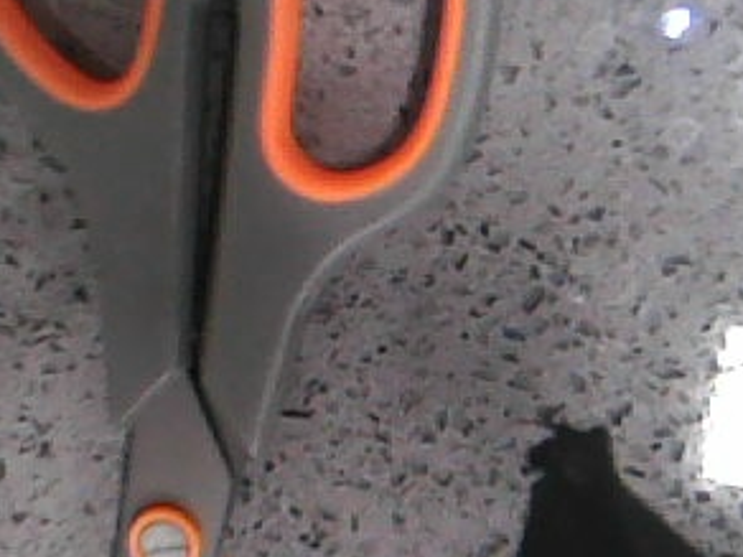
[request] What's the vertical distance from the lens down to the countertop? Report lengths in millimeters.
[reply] 169 millimeters
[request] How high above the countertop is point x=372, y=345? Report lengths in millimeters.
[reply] 0 millimeters
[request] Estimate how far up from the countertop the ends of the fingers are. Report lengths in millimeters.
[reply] 62 millimeters
